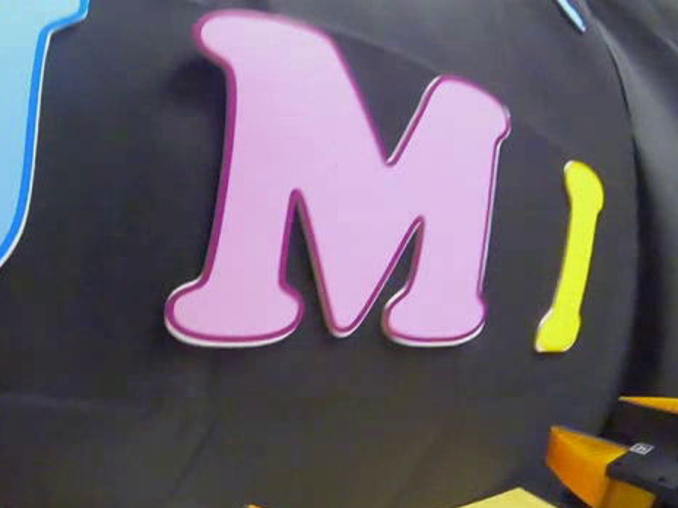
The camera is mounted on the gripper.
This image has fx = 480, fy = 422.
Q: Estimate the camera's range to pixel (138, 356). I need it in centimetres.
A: 32.1
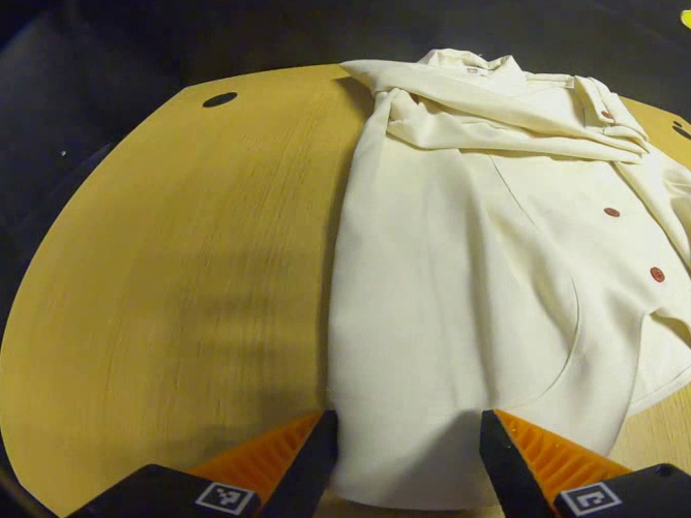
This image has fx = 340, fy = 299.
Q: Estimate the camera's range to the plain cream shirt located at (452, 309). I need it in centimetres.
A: 17.6
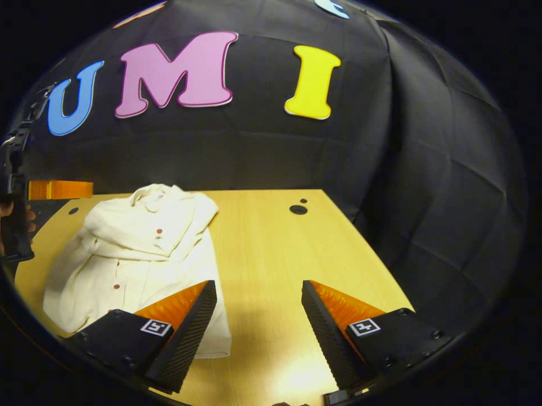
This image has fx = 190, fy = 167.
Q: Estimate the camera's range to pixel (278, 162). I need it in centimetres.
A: 58.4
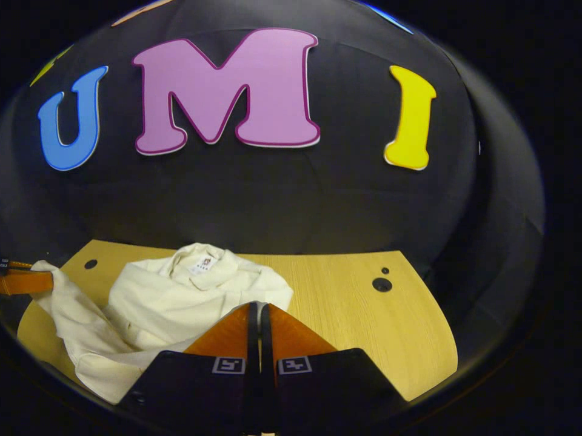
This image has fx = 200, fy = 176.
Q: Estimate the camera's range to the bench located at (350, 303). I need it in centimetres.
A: 36.9
